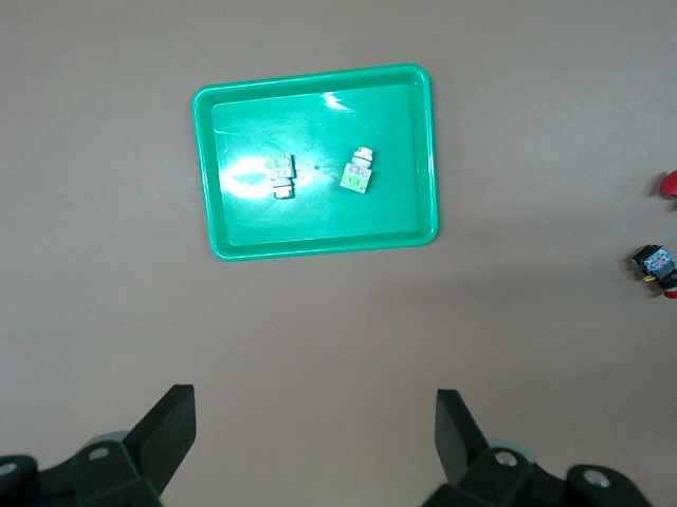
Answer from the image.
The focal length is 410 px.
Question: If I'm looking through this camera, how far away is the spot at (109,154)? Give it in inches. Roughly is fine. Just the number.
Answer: 24

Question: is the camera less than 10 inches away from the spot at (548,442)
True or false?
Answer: false

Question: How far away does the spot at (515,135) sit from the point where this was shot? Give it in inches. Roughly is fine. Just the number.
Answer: 23

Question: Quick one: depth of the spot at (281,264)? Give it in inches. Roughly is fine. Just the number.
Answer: 25

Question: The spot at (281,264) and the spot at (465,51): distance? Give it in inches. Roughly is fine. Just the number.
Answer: 16

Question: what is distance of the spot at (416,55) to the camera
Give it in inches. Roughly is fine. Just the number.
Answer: 23

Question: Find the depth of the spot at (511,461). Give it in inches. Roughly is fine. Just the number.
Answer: 4

